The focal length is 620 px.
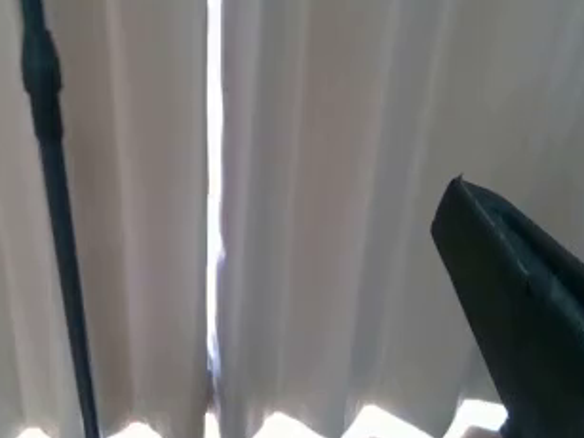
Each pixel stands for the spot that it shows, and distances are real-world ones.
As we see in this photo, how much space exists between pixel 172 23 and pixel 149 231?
0.303 meters

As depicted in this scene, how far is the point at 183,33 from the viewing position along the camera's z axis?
26.18 inches

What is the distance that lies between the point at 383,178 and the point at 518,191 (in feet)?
0.608

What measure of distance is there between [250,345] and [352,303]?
0.173m

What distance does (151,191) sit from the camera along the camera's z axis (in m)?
0.812

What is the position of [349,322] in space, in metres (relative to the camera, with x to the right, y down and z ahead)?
(0.085, 0.162, 1.008)

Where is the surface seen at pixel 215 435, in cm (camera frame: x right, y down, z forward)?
(-13.5, 38.6, 110.2)

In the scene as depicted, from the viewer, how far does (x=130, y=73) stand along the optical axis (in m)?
0.731

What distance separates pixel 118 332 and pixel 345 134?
1.558ft

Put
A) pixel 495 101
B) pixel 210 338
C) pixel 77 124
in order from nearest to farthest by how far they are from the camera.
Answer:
pixel 77 124 → pixel 495 101 → pixel 210 338

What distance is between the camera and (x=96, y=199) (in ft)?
2.671

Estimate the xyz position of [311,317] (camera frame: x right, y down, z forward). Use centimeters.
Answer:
(2.7, 15.5, 101.0)

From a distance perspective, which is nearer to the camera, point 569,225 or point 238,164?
point 238,164

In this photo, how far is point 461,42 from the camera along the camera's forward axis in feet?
2.635

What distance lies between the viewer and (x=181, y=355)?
0.968m

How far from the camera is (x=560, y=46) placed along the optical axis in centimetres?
79.7

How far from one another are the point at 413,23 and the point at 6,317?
0.699 meters

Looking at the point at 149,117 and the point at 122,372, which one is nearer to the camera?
the point at 149,117

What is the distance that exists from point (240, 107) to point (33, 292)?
40.1 cm

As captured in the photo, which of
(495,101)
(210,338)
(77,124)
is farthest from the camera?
(210,338)

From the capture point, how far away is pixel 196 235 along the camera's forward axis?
82.9 cm

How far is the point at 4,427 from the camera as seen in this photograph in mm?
1036
